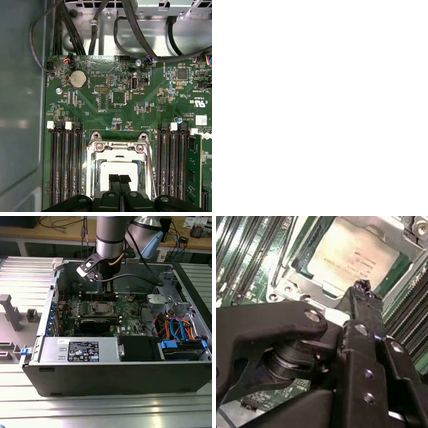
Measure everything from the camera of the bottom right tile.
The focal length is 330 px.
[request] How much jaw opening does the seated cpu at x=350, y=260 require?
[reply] around 4.2 cm
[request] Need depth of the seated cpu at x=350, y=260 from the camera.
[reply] around 18.5 cm
